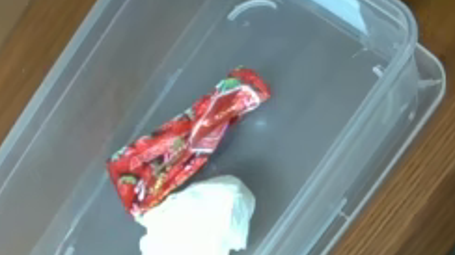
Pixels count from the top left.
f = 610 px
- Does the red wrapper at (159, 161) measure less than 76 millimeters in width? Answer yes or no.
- Yes.
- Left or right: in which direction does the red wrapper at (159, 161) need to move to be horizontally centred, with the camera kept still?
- Right.
